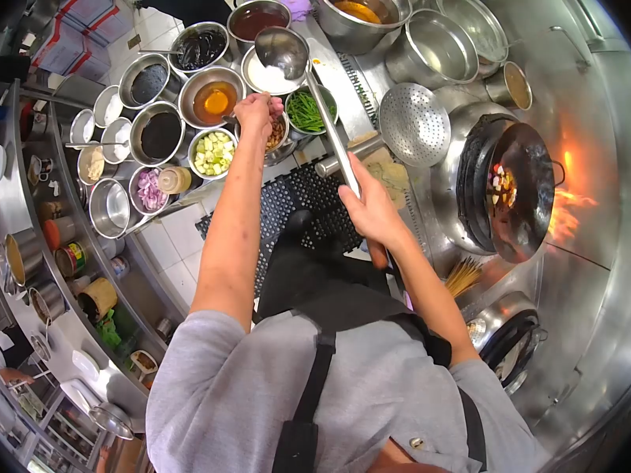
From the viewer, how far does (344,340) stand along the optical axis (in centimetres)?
26.3

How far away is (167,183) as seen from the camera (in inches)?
15.91

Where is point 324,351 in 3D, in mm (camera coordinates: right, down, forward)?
(10, 119, 232)

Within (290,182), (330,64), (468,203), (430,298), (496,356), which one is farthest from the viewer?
(290,182)

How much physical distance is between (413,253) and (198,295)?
31.6 cm

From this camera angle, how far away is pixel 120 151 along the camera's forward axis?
0.461 metres

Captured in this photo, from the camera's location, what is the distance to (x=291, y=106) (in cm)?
48.5

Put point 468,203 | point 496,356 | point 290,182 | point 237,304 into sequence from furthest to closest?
point 290,182 > point 496,356 > point 468,203 > point 237,304

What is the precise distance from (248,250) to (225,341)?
0.534ft

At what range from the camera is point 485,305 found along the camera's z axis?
30.30 inches

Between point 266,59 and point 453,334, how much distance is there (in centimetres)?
65.5

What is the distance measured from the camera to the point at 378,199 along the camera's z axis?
0.351 metres

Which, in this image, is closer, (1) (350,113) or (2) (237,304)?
(2) (237,304)

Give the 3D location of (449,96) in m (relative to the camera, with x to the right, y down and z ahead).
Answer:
(0.436, -0.449, 0.596)

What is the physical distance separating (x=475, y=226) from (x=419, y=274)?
1.368 ft

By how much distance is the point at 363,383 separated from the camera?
20.9 centimetres

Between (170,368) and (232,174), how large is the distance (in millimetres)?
308

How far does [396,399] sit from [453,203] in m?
0.601

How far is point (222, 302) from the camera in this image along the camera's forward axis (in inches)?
11.47

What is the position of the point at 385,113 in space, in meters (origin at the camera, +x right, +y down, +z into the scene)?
(0.188, -0.328, 0.570)

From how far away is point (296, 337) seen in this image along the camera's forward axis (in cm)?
26.5

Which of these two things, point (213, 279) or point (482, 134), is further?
point (482, 134)

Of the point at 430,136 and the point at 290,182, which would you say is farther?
the point at 290,182
